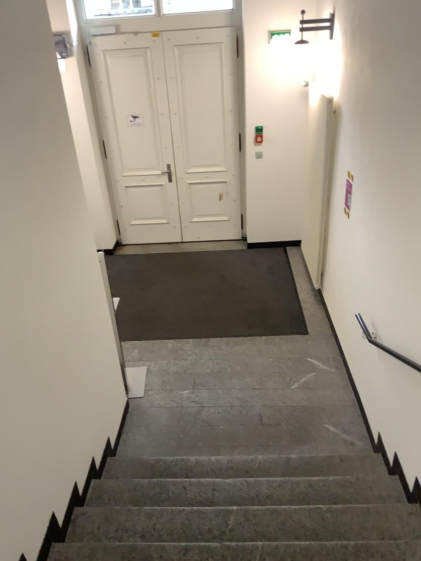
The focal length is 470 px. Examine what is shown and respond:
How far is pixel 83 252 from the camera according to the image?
287 centimetres

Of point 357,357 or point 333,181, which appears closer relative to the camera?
point 357,357

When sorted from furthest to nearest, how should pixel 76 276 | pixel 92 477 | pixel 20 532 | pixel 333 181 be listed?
pixel 333 181 > pixel 92 477 > pixel 76 276 > pixel 20 532

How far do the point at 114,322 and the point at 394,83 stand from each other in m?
2.54

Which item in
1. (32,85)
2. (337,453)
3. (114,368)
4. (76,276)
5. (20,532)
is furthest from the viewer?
(114,368)

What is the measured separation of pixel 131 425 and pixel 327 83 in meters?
3.60

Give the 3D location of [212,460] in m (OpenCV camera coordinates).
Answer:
(0.02, 1.28, 3.21)

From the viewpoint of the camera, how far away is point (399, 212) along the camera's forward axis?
2.74m

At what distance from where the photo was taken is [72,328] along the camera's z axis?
2.62m

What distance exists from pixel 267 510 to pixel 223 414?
1269mm

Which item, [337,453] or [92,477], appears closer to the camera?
[92,477]

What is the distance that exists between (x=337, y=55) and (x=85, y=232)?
9.41ft

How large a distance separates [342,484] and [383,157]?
6.77 ft

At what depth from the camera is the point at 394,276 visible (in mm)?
2859

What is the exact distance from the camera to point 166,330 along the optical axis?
4.88 meters

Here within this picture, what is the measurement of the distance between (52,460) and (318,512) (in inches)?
56.7

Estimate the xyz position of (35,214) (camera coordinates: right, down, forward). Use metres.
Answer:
(-0.81, -0.28, 2.15)

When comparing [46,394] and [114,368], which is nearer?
[46,394]

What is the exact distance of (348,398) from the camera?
12.8ft

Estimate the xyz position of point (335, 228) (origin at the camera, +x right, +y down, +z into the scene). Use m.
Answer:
(1.24, -0.46, 4.60)

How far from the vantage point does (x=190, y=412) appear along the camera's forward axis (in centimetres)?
388

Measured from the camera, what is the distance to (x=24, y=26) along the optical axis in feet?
7.10

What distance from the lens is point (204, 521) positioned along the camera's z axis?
252 cm
